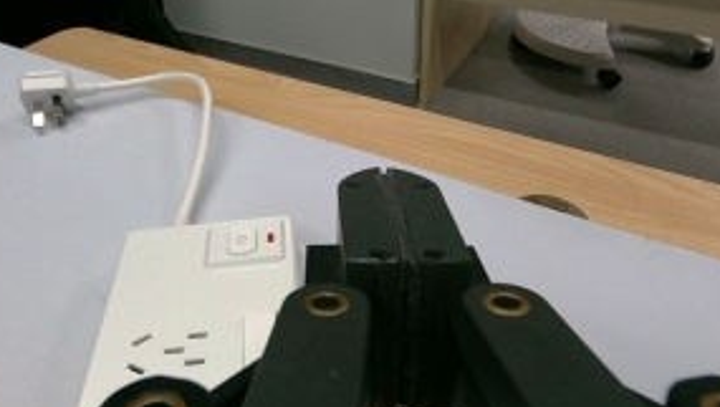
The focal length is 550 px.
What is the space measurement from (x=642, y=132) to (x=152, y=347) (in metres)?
1.501

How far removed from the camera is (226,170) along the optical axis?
1.157 ft

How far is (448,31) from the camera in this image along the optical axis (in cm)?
155.2

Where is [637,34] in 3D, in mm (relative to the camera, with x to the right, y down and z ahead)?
(926, -567, 1847)

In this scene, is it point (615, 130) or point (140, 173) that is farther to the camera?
point (615, 130)

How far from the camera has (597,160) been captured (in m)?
0.385

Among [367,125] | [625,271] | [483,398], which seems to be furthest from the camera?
[367,125]

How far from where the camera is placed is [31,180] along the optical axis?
0.350m

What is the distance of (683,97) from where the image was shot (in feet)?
5.194

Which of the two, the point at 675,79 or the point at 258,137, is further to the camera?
the point at 675,79

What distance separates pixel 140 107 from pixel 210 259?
0.708ft

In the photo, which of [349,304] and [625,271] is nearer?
[349,304]

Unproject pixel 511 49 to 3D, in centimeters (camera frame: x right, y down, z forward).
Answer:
(50.6, -51.8, 184.5)

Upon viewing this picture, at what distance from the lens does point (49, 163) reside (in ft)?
1.195

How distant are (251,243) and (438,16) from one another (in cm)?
132.2

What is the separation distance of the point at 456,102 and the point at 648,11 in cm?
54.0

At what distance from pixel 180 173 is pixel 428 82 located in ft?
4.137

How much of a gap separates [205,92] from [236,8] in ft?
4.705

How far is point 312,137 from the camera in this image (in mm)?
379

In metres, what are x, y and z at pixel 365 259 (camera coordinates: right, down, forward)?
(0.001, 0.008, 0.080)

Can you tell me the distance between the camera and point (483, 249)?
11.60 inches

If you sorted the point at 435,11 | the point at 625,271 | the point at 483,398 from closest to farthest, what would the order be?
1. the point at 483,398
2. the point at 625,271
3. the point at 435,11

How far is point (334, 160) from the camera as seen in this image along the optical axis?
358 mm
